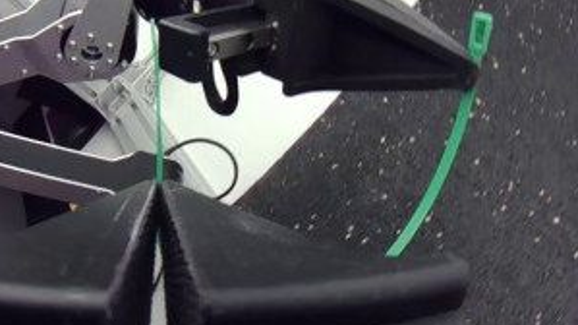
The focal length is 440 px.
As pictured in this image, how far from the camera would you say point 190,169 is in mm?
600

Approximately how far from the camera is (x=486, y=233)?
40.2cm

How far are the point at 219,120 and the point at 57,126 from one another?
45.3 cm

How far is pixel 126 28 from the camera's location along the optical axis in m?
0.23

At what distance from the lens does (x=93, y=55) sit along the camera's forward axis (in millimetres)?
232

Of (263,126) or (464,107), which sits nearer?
(464,107)

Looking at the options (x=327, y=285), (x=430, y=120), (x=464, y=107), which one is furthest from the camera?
(x=430, y=120)

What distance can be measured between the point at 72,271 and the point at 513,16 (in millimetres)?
559

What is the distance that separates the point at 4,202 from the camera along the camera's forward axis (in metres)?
2.03

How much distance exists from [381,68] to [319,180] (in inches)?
13.50

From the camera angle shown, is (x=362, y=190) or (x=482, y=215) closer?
(x=482, y=215)

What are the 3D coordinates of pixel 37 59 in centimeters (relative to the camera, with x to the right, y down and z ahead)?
(-15.4, -6.1, 23.3)

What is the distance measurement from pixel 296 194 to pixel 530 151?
27.4 centimetres

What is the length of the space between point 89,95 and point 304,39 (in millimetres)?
653

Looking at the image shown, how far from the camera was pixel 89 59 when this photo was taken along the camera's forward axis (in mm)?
233

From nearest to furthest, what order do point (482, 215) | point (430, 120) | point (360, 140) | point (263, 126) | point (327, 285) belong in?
point (327, 285) → point (482, 215) → point (430, 120) → point (360, 140) → point (263, 126)

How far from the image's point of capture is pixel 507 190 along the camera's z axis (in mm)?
408

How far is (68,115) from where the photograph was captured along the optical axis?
2.826ft

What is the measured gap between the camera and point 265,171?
57.2 centimetres

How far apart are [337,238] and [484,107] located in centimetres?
21.4

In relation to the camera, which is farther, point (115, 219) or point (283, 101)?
point (283, 101)

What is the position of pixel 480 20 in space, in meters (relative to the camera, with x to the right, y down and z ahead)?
(0.080, -0.051, 0.159)

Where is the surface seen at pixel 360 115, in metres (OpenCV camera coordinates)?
(0.088, -0.055, 0.533)
